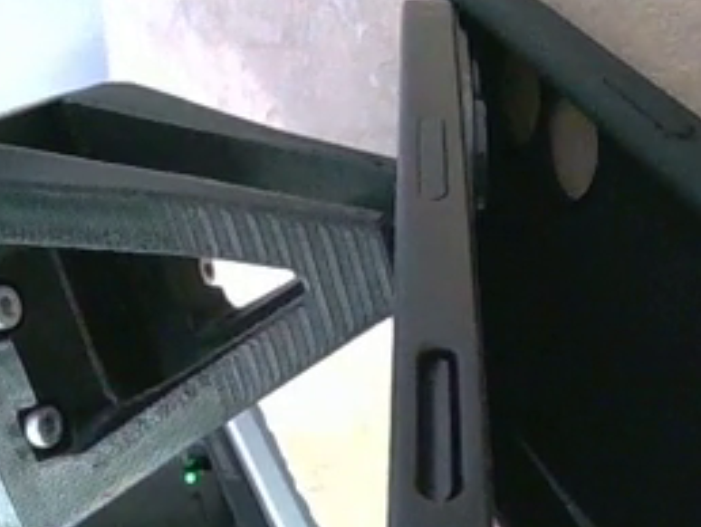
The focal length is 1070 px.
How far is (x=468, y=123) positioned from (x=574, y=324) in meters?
0.03

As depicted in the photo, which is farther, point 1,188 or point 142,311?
point 142,311

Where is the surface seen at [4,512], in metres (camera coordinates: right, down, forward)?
(-0.057, 0.041, 0.178)

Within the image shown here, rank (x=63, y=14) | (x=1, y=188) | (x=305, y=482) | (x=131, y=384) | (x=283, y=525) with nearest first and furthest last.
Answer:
(x=1, y=188), (x=131, y=384), (x=305, y=482), (x=283, y=525), (x=63, y=14)

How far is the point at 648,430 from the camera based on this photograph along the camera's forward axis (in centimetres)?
12.9

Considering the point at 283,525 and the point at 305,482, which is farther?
the point at 283,525

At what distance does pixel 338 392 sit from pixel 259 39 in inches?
3.97

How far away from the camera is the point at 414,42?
0.14m

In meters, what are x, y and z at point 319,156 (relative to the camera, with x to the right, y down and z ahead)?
(-0.005, -0.019, 0.194)

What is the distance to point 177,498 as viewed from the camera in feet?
1.35

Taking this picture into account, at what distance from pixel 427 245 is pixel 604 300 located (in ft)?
0.13

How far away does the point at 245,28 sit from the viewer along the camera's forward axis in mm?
318

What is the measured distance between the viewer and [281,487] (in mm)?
379

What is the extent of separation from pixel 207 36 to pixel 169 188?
213 millimetres

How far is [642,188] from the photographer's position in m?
0.12

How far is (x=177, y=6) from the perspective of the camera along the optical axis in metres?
0.40

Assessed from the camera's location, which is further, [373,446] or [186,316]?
[373,446]

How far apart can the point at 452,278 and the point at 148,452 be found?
0.09 meters

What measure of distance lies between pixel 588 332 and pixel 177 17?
0.982 ft

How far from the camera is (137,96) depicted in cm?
21.5

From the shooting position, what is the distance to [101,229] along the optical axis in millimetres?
165

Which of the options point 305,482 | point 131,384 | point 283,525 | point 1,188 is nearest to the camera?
point 1,188

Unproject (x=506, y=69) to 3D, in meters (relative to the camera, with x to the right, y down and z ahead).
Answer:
(0.022, -0.027, 0.149)
